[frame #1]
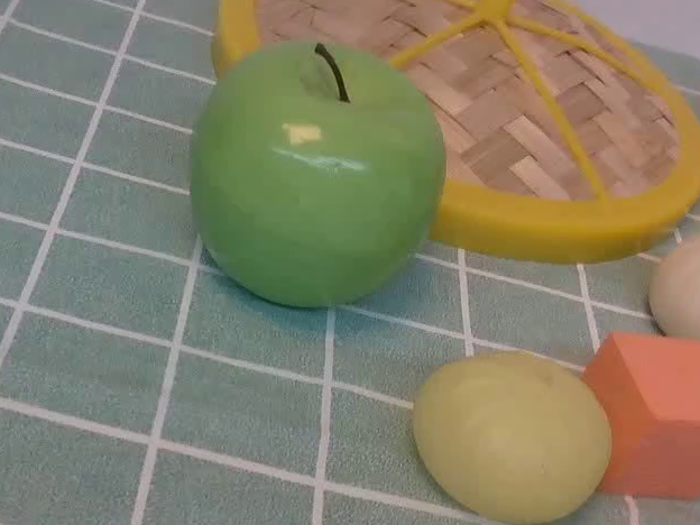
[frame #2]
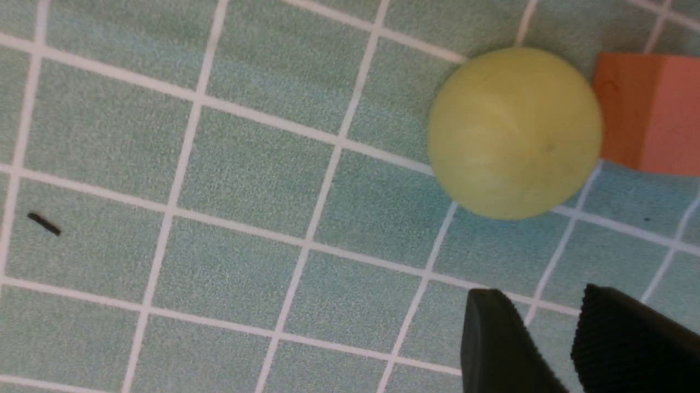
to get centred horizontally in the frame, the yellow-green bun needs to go left.
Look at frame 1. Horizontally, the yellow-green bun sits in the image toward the right.
